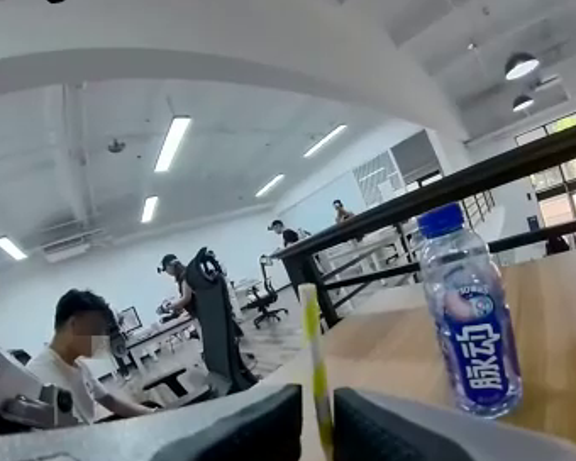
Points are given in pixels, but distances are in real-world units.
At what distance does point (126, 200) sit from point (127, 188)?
582mm

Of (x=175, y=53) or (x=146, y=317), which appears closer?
(x=175, y=53)

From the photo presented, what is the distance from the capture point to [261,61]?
1628 mm

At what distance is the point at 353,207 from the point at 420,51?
3397mm

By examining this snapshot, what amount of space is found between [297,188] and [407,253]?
4241mm

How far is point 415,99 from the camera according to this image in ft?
11.58

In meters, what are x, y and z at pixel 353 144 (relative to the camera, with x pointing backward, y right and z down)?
(-5.656, 1.457, -1.975)

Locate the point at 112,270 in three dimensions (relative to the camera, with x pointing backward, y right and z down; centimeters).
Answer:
(-538.1, -411.5, 83.3)

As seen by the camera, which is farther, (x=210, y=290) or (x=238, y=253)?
(x=238, y=253)

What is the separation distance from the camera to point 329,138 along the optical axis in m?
5.29

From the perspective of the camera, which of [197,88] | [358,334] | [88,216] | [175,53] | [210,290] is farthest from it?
[88,216]

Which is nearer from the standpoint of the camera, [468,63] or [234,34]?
[234,34]

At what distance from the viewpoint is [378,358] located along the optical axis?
399mm

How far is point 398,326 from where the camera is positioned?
490 mm

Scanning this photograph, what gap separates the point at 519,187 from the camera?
565.3 centimetres

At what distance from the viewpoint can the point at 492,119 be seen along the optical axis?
5.16 meters

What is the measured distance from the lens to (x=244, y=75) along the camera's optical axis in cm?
168.0

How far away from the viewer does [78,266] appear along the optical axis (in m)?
4.99

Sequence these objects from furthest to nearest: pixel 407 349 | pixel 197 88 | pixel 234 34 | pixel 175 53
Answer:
pixel 197 88
pixel 234 34
pixel 175 53
pixel 407 349

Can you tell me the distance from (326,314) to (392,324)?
759mm

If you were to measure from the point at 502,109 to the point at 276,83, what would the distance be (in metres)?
6.35

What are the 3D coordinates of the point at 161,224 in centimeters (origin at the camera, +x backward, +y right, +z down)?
(-627.9, -321.7, -19.8)

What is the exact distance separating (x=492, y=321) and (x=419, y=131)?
19.443 ft
